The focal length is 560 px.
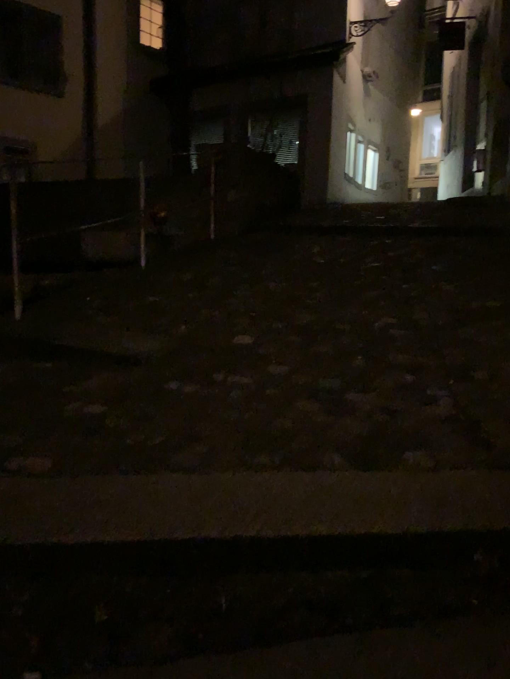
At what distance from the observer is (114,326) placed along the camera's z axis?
9.53 ft

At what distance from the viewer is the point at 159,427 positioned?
1894 millimetres

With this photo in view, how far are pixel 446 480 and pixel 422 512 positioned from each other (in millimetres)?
196

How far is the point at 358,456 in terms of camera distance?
1.75 metres

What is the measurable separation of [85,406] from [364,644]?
1.30 metres

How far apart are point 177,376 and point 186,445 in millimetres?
595

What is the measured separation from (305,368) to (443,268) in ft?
6.86

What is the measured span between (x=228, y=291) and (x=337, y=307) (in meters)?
0.69

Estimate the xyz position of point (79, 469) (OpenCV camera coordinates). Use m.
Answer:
(-0.49, 0.39, 1.60)

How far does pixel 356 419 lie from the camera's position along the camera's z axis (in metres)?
1.99

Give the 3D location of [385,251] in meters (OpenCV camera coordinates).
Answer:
(1.06, -0.65, 4.57)

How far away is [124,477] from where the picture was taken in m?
1.56

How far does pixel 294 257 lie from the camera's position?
4359mm

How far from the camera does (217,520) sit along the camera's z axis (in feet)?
4.62

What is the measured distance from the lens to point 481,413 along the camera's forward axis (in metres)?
2.03

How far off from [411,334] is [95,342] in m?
1.54

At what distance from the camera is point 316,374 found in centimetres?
236

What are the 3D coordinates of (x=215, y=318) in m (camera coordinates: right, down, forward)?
(-0.21, -0.07, 3.00)
